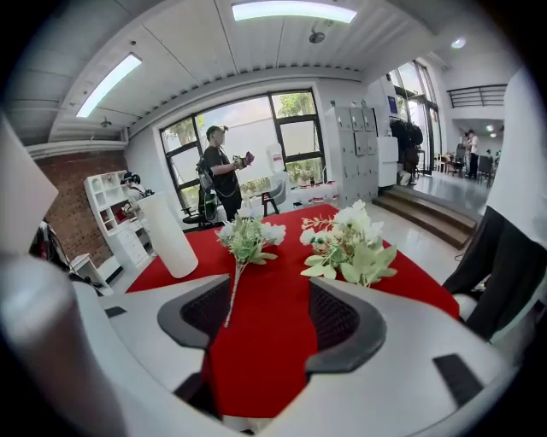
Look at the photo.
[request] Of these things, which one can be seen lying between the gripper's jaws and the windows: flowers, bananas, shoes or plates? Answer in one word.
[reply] Flowers
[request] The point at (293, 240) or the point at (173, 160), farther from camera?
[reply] point at (173, 160)
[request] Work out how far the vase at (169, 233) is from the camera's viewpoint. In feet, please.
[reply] 0.9
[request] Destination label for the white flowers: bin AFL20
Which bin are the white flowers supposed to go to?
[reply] The white flowers should go to bin AFL20.
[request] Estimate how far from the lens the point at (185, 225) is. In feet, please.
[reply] 9.4
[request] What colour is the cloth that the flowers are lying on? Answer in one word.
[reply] Red
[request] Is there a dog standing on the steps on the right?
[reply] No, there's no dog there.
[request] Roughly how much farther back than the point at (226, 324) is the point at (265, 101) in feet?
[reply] 6.7
